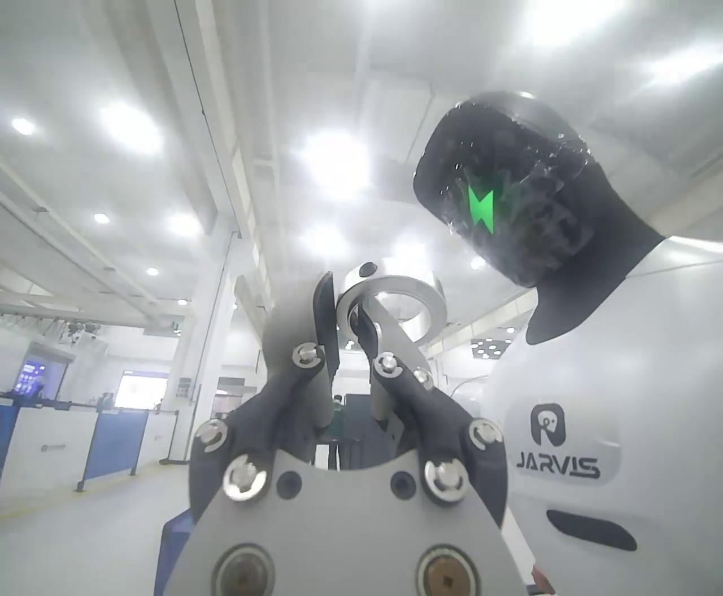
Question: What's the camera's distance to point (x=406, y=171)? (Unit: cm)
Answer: Maybe 504 centimeters.

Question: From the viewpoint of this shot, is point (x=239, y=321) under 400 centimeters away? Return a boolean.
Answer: False

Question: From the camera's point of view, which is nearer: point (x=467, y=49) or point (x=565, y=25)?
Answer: That would be point (x=565, y=25).

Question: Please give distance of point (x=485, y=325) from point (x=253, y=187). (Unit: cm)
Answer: About 680 centimeters.

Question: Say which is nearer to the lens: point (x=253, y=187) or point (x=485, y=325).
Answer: That's point (x=253, y=187).

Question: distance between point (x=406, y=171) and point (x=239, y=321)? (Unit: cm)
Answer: Estimated: 557 centimeters.

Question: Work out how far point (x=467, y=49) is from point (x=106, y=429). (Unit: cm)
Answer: Around 710 centimeters, point to point.

